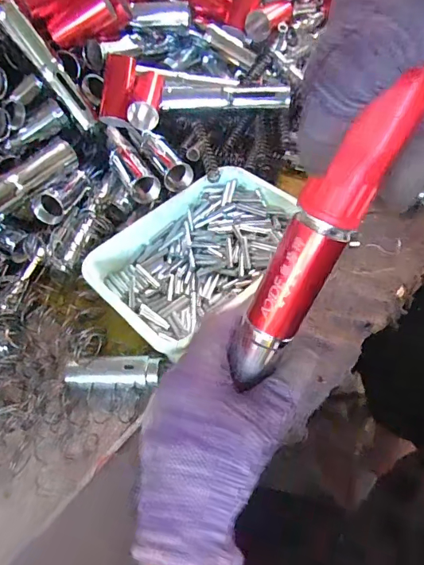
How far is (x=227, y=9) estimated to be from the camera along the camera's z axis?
0.498 meters

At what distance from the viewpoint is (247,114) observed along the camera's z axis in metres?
0.444

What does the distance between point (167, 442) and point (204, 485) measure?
1.12 inches

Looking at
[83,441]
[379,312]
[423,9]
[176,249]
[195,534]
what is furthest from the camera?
[176,249]

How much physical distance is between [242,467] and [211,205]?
24.3 cm

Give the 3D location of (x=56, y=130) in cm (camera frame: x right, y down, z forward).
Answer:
(-15.9, -15.5, 45.4)

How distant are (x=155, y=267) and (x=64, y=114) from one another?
0.628ft

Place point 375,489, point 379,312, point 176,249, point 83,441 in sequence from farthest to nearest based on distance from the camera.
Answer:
point 375,489 > point 176,249 > point 379,312 > point 83,441

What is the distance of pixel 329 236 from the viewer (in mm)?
205

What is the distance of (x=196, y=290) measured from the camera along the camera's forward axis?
0.375 meters

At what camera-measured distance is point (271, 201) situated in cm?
39.0

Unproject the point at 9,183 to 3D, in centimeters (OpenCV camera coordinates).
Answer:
(-16.1, -7.8, 35.3)

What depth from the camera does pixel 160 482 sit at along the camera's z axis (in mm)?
224

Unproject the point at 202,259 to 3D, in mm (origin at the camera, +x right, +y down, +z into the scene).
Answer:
(-8, -20, 382)

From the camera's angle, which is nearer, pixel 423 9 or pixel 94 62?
pixel 423 9

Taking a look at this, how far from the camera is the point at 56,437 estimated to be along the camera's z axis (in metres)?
0.305

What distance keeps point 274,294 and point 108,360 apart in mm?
156

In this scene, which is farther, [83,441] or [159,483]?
[83,441]

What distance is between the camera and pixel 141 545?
0.715 ft

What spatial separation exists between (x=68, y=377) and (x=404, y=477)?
0.332 metres

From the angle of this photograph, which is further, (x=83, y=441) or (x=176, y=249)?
(x=176, y=249)

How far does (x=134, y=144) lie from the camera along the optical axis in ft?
1.439

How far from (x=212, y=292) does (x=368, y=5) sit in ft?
0.791
